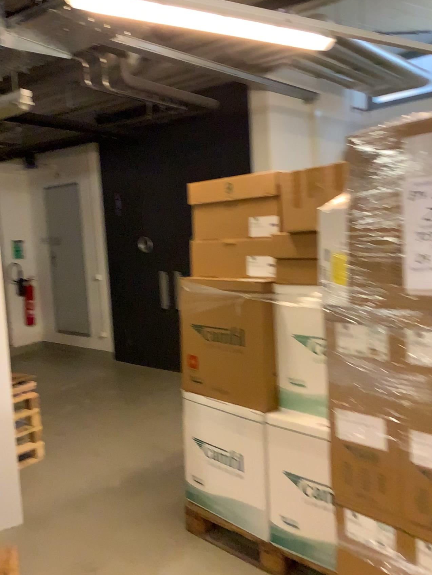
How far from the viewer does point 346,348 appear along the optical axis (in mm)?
1696

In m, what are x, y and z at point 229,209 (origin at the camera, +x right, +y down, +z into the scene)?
(0.07, -0.40, 2.75)

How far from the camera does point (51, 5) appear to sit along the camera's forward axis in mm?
2825

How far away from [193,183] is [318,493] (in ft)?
5.38

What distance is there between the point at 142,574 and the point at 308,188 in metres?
1.96

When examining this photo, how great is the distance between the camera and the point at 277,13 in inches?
116

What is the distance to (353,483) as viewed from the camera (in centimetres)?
175

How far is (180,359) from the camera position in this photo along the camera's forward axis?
2963mm

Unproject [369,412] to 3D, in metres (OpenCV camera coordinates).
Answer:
(0.46, 0.38, 1.65)

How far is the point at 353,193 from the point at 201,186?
1370 millimetres

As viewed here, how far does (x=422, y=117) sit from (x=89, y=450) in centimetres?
348

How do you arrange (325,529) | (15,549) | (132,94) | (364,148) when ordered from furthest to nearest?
1. (132,94)
2. (15,549)
3. (325,529)
4. (364,148)

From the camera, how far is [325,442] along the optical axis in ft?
7.22

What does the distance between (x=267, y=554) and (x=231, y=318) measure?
112cm

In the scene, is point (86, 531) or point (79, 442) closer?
point (86, 531)

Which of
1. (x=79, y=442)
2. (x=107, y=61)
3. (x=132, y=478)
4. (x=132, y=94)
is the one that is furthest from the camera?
(x=132, y=94)

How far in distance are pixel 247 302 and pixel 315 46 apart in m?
1.58

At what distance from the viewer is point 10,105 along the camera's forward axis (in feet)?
13.1

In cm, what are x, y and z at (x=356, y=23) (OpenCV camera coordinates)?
(85, -160, 326)

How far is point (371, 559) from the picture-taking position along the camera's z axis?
1.73 meters

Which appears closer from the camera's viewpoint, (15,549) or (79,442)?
(15,549)

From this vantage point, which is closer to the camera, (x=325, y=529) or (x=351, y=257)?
(x=351, y=257)

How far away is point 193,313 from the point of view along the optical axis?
2833mm
